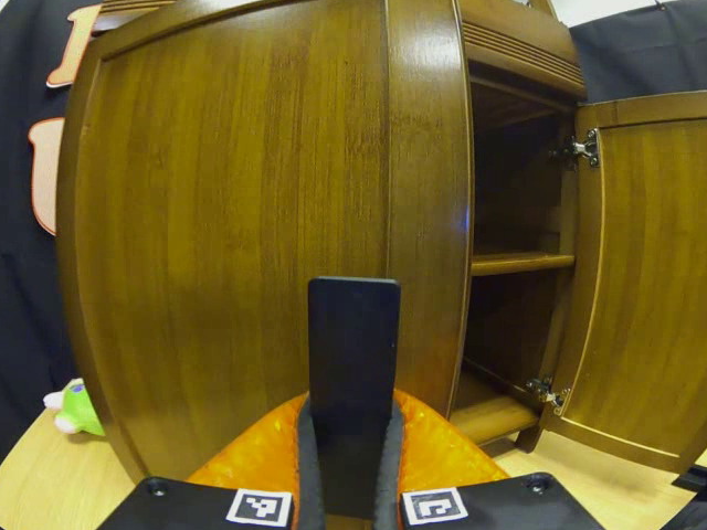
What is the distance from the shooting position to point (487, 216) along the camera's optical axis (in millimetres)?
566

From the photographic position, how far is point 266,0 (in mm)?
145

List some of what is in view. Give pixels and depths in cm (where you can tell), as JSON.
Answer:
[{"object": "dark upright handle", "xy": [355, 353], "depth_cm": 10.9}, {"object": "small green plush toy", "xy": [78, 410], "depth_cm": 40.3}, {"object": "small square black-and-white marker", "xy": [259, 507]}, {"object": "shelf", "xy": [521, 262], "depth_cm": 36.4}, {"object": "shoe cabinet", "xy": [510, 56], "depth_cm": 29.6}, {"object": "pale wooden floor", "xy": [46, 486]}]

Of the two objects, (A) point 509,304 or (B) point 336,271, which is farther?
(A) point 509,304

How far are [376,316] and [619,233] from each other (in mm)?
384

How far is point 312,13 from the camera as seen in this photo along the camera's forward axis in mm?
147

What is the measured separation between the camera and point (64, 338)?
640 millimetres

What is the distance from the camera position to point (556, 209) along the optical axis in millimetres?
418

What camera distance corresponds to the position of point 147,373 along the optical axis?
20.4 centimetres

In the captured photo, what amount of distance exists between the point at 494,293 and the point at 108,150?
577 millimetres

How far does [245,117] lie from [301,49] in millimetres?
52

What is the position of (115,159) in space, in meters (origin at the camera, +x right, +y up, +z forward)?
(-0.156, 0.075, 0.183)

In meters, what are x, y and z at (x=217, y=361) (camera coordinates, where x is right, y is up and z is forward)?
(-0.079, -0.066, 0.189)

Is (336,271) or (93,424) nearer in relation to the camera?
(336,271)

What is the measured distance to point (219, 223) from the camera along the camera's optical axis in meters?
0.175

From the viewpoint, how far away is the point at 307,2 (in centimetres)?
14.5

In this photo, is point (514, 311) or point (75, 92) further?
point (514, 311)
